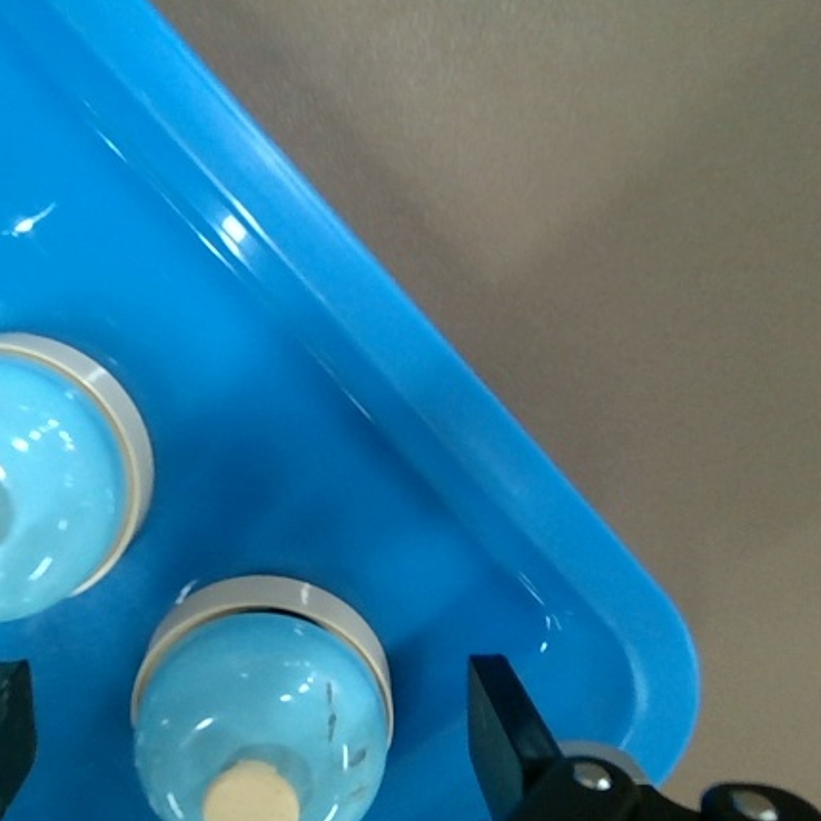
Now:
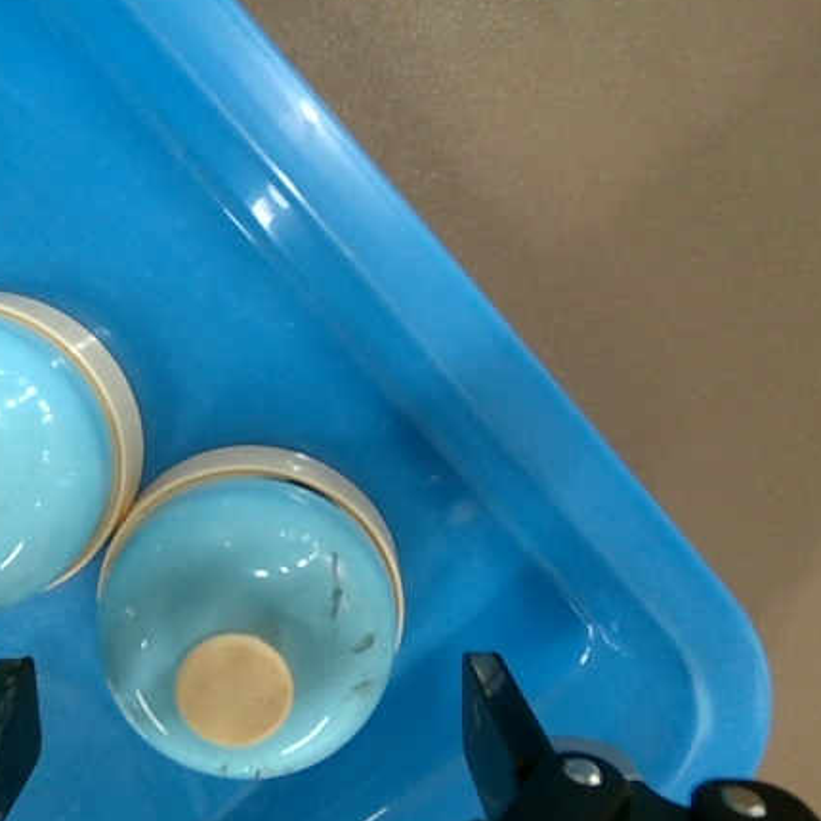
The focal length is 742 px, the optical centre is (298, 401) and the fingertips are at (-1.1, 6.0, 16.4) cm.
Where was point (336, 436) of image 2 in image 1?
[321, 449]
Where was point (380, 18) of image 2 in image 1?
[352, 81]
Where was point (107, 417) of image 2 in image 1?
[119, 439]
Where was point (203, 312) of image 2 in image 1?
[198, 340]
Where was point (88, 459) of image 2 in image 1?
[105, 482]
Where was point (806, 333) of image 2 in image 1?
[738, 355]
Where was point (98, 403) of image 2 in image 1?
[111, 430]
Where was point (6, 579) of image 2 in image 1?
[36, 589]
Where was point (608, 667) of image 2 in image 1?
[563, 652]
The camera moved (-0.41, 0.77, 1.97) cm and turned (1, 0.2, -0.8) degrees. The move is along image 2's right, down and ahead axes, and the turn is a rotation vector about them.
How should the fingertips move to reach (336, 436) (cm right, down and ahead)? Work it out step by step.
Match in image 1: (321, 449)
Lens distortion: small
With the camera's turn undone = (321, 449) rotated by (-1, -0.2, 0.8) degrees = (318, 462)
Disparity in y = 462 - 436 = 26 px
Pixels from centre = 462 - 401 = 61 px
Depth = (focal length × move down - pixels from centre × move ahead) / disparity = (742 × 0.77 - 61 × 1.97) / 26 = (571.34 - 120.17) / 26 = 451.17 / 26 = 17.4 cm
Right of the camera = (x - centre x) × depth / focal length = (336 - 298) × 17.4 / 742 = 0.9 cm
Down from the camera = (y - centre y) × depth / focal length = (436 - 401) × 17.4 / 742 = 0.8 cm
Offset = (right, down, depth) - fingertips = (0.9, 0.8, 17.4) - (-1.1, 6.0, 16.4) = (2.0, -5.2, 1.0) cm
Would closing now pinch that exact spot? no
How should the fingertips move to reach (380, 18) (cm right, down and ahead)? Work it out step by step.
Match in image 1: (352, 81)
Lens distortion: small
With the camera's turn undone = (352, 81) rotated by (-1, -0.2, 0.8) degrees = (353, 97)
Disparity in y = 97 - 18 = 79 px
Pixels from centre = 97 - 401 = -304 px
Depth = (focal length × move down - pixels from centre × move ahead) / disparity = (742 × 0.77 - (-304) × 1.97) / 79 = (571.34 - (-598.88)) / 79 = 1170.22 / 79 = 14.8 cm
Right of the camera = (x - centre x) × depth / focal length = (380 - 298) × 14.8 / 742 = 1.6 cm
Down from the camera = (y - centre y) × depth / focal length = (18 - 401) × 14.8 / 742 = -7.6 cm
Offset = (right, down, depth) - fingertips = (1.6, -7.6, 14.8) - (-1.1, 6.0, 16.4) = (2.7, -13.6, -1.6) cm
Would closing now pinch that exact spot? no
